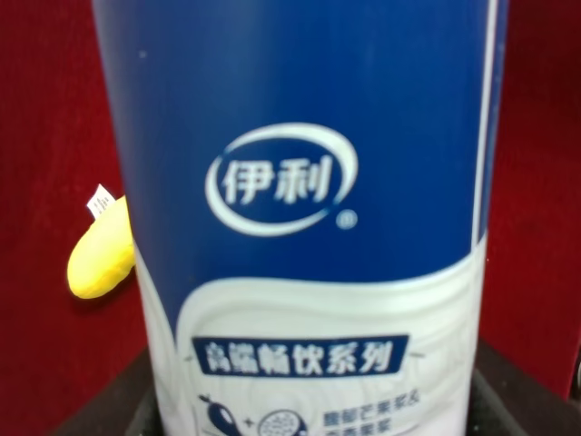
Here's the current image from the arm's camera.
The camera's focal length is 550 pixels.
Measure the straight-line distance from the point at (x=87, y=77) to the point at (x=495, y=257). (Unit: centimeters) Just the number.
33.5
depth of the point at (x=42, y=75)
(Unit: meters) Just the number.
0.440
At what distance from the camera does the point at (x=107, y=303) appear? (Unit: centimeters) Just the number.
40.3
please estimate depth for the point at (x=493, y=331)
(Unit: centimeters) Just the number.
38.1
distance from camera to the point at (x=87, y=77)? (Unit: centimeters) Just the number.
43.7
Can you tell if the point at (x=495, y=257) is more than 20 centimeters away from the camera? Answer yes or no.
yes
